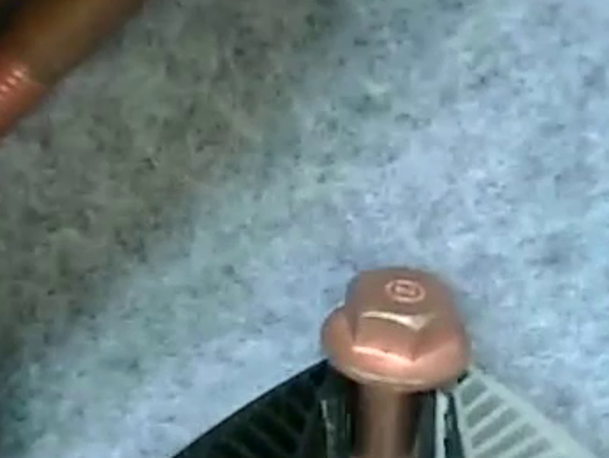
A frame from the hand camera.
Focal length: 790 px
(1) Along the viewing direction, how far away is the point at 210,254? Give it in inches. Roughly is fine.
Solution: Maybe 4 in.
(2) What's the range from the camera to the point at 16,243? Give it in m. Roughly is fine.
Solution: Roughly 0.12 m.
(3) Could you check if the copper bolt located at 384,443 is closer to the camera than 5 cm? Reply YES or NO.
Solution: NO.
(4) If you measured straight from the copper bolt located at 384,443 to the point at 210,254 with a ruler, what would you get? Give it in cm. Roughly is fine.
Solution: About 4 cm apart.
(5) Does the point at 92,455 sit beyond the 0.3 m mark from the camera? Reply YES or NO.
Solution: NO.
